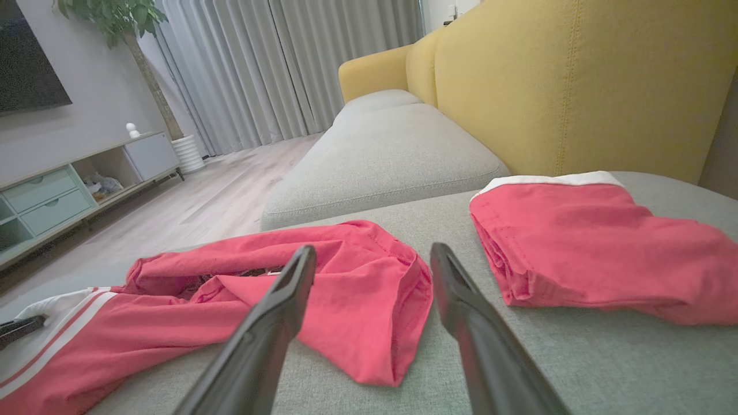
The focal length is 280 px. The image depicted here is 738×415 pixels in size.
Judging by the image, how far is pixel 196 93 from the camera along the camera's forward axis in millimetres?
3305

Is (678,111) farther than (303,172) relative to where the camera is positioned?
No

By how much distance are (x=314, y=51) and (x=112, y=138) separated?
214.1 centimetres

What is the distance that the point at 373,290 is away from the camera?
0.225 metres

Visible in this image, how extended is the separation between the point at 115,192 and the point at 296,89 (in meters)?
2.100

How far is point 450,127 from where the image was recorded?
852 millimetres

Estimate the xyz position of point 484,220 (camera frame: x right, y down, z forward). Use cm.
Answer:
(10.1, -0.9, 24.8)

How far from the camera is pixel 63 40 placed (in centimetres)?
205.3

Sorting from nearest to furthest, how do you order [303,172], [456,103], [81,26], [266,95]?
[303,172] < [456,103] < [81,26] < [266,95]

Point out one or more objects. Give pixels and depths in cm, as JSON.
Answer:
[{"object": "yellow backrest", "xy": [548, 74], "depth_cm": 47.6}, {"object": "garment", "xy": [346, 300], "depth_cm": 22.1}, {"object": "folded cloth", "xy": [576, 248], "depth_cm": 19.5}]

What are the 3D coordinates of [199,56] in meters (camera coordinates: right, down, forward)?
(-1.911, -1.963, 3.121)

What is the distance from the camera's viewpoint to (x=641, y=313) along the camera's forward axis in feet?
0.589

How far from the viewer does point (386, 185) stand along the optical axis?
58.5 centimetres

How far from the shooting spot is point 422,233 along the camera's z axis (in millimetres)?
317

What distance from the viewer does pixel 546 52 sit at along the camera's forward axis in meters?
0.468

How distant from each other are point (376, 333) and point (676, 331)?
0.613ft

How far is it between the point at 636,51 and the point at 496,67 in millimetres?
301

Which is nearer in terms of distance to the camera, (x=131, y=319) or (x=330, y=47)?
(x=131, y=319)
